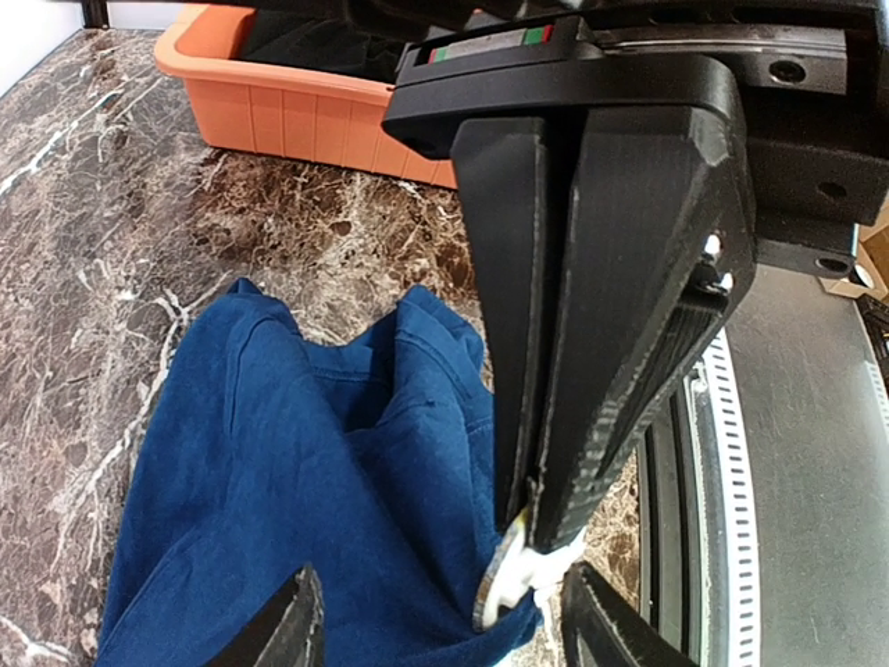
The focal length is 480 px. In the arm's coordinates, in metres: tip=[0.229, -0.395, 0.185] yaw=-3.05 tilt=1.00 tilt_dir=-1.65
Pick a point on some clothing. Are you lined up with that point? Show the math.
Clothing: at (260, 482)
Going straight down, the gripper lands at: (444, 588)
Offset right in the image ≈ -0.059 m
Offset up in the image ≈ 0.052 m
Image right, in the arm's axes = (cos(yaw), sin(yaw)) = (cos(-3.05), sin(-3.05)) = (-0.996, -0.091)
Image up, in the arm's axes = (-sin(yaw), cos(yaw)) = (0.091, -0.996)
Move = offset right × image right + offset up × image up = -0.059 × (-0.996, -0.091) + 0.052 × (0.091, -0.996) = (0.063, -0.046) m
New position = tip + move = (0.229, -0.395) + (0.063, -0.046) = (0.292, -0.441) m
Length of the move = √(0.063² + (-0.046)²) = 0.078 m
Lined up (within 0.02 m)? 0.078 ≥ 0.02, so no
